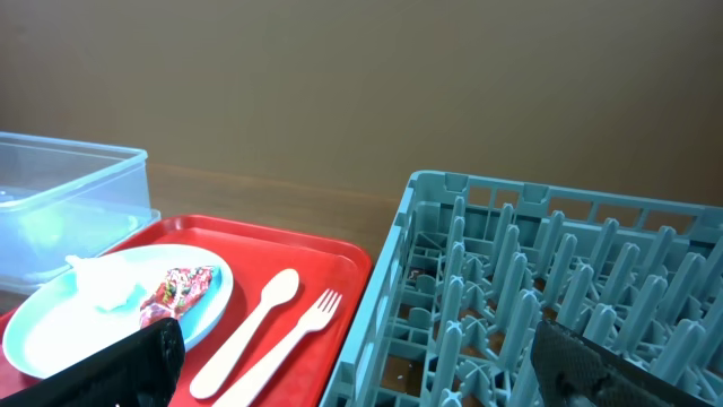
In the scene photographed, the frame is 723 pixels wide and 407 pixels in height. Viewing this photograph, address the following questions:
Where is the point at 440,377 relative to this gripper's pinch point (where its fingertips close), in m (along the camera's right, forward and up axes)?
(0.058, 0.162, -0.088)

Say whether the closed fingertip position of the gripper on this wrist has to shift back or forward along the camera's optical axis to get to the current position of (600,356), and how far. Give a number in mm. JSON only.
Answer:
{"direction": "back", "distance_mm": 23}

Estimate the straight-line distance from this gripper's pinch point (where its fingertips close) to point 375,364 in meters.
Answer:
0.181

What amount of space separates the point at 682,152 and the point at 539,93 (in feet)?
0.702

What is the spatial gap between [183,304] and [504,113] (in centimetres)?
49.1

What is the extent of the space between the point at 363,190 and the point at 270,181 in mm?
177

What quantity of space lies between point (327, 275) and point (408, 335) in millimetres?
126

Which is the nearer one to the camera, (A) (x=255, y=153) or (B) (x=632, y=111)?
(B) (x=632, y=111)

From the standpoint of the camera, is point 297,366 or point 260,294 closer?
point 297,366

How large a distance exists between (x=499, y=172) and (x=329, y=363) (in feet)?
1.370

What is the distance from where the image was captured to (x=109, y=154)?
0.498 meters

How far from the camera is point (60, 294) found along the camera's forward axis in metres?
0.360

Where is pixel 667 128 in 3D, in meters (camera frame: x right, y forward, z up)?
(0.428, 0.502, 0.103)

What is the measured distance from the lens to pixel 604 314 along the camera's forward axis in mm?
254

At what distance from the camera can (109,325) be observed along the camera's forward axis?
0.335m

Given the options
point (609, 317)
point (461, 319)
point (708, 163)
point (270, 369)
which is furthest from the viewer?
point (708, 163)

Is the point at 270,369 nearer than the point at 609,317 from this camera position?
No

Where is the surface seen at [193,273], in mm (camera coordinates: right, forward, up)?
(-178, 396, -76)

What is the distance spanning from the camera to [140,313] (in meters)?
0.341

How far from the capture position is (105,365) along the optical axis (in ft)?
0.219

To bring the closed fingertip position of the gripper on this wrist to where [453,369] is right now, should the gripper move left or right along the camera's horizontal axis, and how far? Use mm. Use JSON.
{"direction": "right", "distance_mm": 66}

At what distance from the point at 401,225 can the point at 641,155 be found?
413mm

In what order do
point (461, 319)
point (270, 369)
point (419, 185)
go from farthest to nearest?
point (419, 185) > point (461, 319) > point (270, 369)

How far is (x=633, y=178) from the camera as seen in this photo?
538 millimetres

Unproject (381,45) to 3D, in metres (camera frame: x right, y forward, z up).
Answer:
(0.035, 0.550, 0.236)

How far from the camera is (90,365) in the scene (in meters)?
0.066

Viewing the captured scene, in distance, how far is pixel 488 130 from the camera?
561mm
